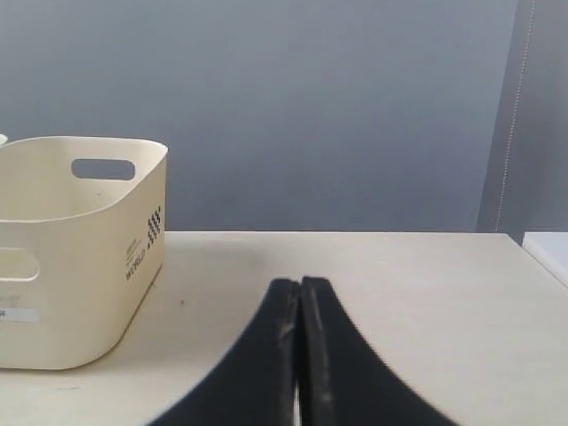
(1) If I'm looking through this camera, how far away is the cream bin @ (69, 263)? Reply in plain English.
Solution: Depth: 0.398 m.
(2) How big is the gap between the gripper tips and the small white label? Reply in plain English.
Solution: About 0.382 m from the small white label.
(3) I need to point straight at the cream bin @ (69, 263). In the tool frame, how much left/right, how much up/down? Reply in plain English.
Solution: It's 0.179 m to the left and 0.129 m down.
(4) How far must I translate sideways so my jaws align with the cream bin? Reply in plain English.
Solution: Approximately 0.179 m to the left.
